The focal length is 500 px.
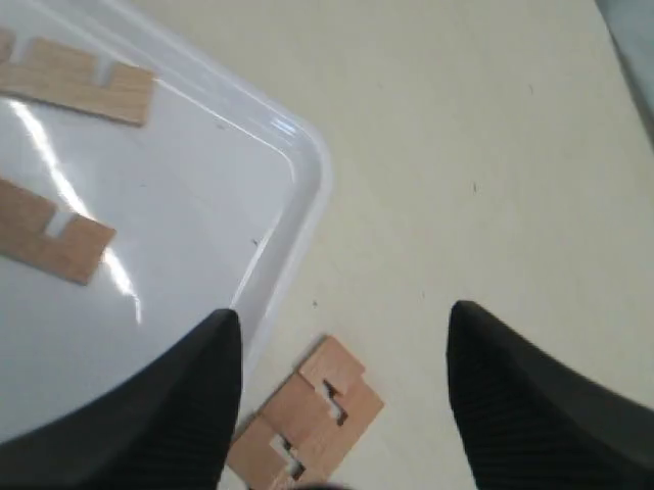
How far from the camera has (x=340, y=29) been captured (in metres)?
0.299

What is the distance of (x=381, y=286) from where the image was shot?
0.911ft

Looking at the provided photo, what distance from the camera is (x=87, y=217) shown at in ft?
0.710

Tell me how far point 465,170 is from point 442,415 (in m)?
0.151

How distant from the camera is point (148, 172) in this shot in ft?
0.762

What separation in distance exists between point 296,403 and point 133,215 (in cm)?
11.7

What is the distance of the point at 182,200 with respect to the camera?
23.6 centimetres

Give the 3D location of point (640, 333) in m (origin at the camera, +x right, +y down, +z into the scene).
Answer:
(0.238, 0.082, 0.385)

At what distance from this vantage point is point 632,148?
0.411m

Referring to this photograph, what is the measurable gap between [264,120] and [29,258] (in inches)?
4.84

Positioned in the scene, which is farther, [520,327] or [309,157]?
[520,327]

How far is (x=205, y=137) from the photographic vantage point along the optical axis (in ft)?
0.803

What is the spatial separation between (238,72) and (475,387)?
209mm

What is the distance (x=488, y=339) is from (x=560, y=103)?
0.338 m

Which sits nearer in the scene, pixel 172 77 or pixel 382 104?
pixel 172 77

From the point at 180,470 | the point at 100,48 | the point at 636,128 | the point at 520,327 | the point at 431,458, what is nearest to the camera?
the point at 180,470

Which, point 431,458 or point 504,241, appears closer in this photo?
point 431,458

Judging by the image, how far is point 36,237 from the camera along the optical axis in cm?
20.9

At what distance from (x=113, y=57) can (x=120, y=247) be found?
0.086 meters

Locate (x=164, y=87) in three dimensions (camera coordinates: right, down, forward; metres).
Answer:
(-0.076, -0.065, 0.239)

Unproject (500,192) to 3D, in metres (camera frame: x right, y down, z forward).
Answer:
(0.117, -0.021, 0.339)

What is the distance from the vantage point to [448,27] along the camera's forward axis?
1.115 ft

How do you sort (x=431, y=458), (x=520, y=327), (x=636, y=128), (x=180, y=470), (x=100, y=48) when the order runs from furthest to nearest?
(x=636, y=128)
(x=520, y=327)
(x=431, y=458)
(x=100, y=48)
(x=180, y=470)
